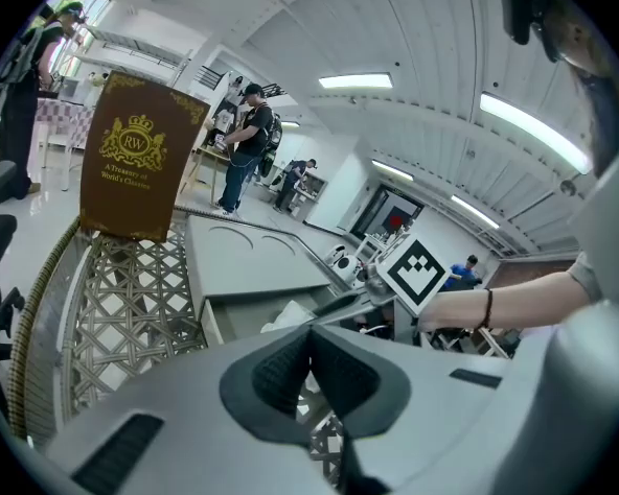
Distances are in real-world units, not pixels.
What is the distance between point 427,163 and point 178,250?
168.15 inches

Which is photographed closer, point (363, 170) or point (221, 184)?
point (221, 184)

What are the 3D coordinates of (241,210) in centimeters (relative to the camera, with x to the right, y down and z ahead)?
(-115.1, -62.8, 249.7)

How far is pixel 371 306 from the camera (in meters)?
0.160

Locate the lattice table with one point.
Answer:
(133,306)

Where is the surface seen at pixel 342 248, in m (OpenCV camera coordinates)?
(0.506, 0.008, 2.391)

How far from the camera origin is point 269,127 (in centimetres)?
148.6

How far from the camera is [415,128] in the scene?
2089 millimetres

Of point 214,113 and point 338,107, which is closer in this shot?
point 338,107

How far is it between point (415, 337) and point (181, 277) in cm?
33.2

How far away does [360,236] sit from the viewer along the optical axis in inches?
200.66

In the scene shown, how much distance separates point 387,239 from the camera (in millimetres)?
2969

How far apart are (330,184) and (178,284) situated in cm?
406.5

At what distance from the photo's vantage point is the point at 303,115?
12.226 feet

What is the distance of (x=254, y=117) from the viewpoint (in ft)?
4.482

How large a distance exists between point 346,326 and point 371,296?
0.046 m

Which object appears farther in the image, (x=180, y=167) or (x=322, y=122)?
(x=322, y=122)

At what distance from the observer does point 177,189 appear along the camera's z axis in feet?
0.601
